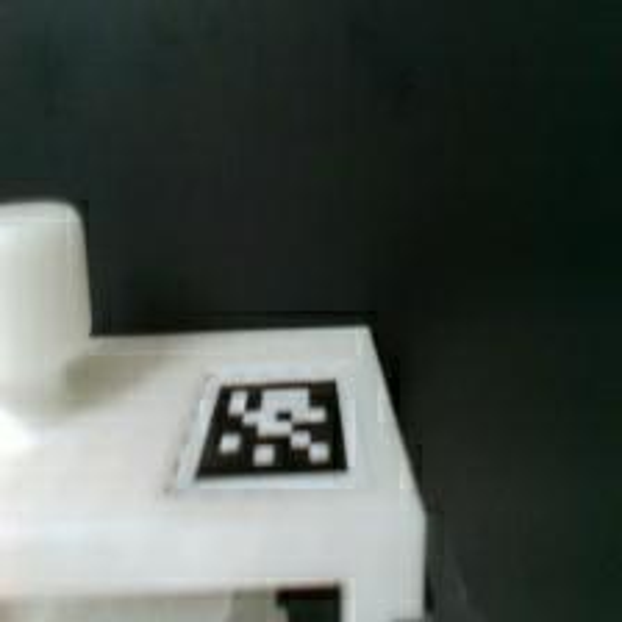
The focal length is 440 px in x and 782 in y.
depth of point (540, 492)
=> 100 mm
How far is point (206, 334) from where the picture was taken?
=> 92 mm
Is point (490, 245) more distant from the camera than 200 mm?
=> No
